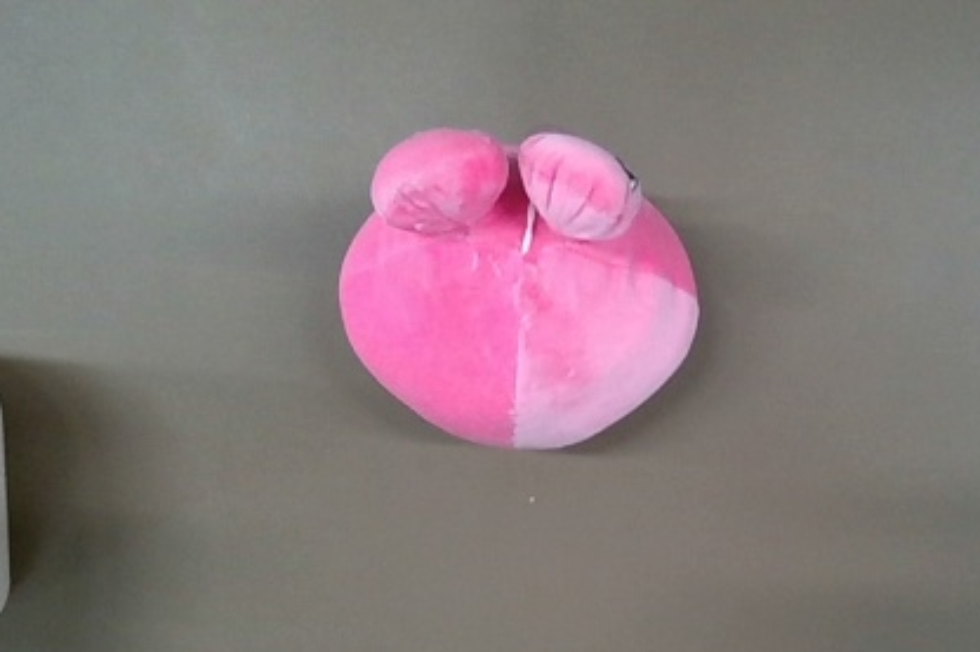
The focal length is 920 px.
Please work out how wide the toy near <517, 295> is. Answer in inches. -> 7.2 inches
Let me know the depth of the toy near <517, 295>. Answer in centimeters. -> 41.2 centimeters
